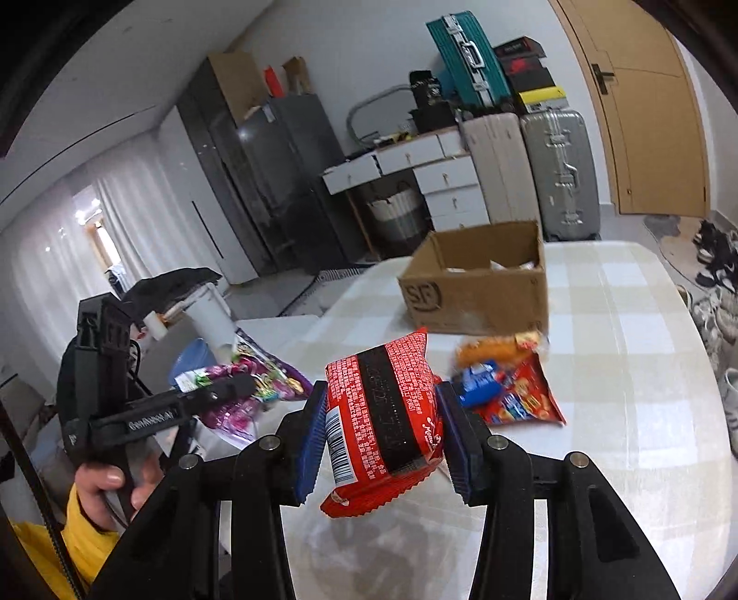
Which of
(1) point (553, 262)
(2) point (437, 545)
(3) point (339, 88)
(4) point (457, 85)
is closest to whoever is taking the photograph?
(2) point (437, 545)

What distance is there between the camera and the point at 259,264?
2.770 meters

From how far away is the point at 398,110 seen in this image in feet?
5.244

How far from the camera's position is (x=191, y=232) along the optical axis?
9.254 feet

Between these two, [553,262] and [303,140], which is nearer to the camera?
[553,262]

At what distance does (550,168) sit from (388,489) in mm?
1550

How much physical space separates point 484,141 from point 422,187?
465 millimetres

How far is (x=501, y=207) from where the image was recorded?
4.531 feet

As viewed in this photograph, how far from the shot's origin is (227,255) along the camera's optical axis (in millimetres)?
2913

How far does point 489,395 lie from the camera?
0.251 m

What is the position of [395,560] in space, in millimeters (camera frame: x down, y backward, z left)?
(214, -185, -12)

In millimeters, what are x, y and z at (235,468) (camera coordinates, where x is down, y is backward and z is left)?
(42, -64, 41)

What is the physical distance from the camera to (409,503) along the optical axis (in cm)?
23.1

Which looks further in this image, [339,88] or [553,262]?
[339,88]

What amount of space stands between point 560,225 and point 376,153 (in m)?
1.130

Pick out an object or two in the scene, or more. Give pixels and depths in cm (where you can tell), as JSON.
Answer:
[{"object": "open cardboard box", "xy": [479, 291], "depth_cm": 33.5}, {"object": "black band", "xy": [383, 411]}, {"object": "yellow sleeve", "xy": [81, 542]}]

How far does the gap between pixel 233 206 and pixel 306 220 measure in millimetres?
1002

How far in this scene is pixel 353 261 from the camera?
7.069 ft
